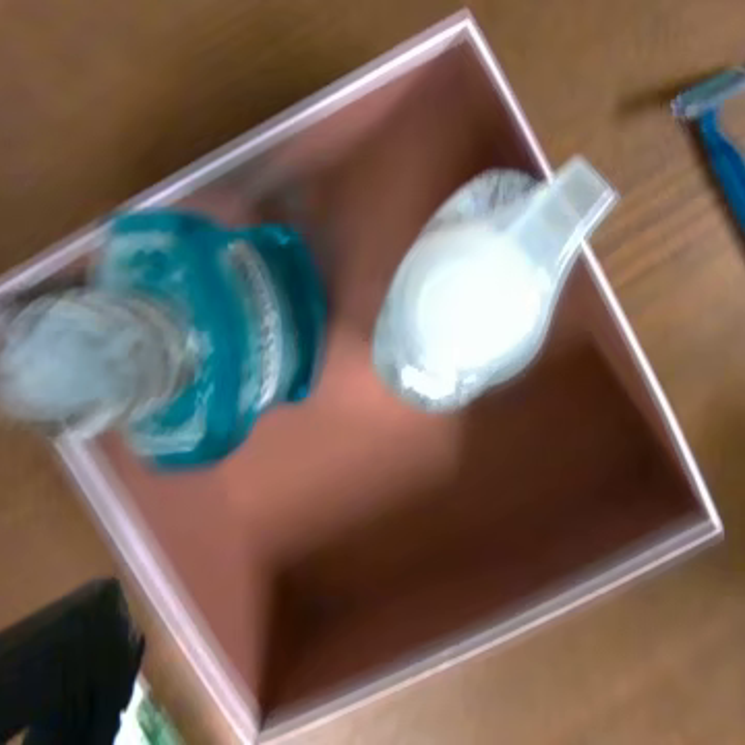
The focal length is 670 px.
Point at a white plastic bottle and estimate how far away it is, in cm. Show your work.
Position in the image: (460, 311)
Opposite edges: (415, 240), (554, 309)
Apparent span = √((554 − 415)² + (309 − 240)²) = 155 px
Actual span ≈ 3.7 cm
Depth = focal length × actual span / apparent span = 670 × 3.7 / 155 = 16.0 cm
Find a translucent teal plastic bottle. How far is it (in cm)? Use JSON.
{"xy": [193, 342], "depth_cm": 17.9}
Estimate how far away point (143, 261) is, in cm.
17.8
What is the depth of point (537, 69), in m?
0.302
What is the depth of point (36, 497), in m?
0.340
